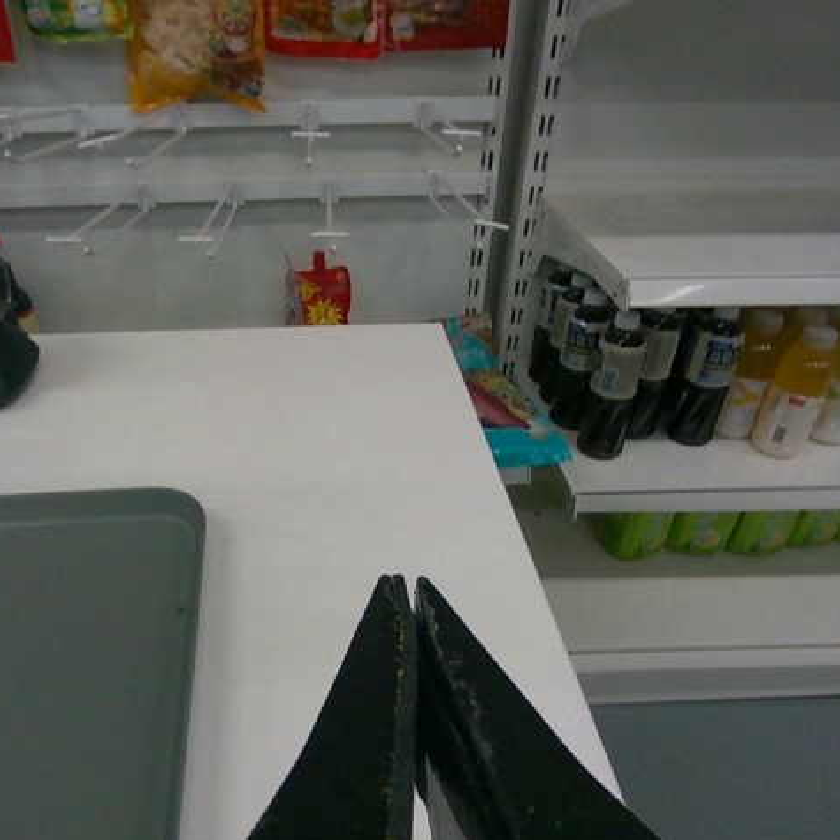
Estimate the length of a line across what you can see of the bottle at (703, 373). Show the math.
Real span ≈ 6.1 cm
Edges: (686, 367), (729, 382)
Span in the image = √((729 - 686)² + (382 - 367)²) = 46 px
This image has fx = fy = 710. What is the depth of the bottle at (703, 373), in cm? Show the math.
Distance from the camera = focal length × real span / span in the image = 710 × 6.1 / 46 = 94.2 cm
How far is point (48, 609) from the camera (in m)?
0.369
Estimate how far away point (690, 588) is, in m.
1.115
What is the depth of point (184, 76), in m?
0.882
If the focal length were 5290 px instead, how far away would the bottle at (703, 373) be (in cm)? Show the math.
Distance from the camera = focal length × real span / span in the image = 5290 × 6.1 / 46 = 701.5 cm
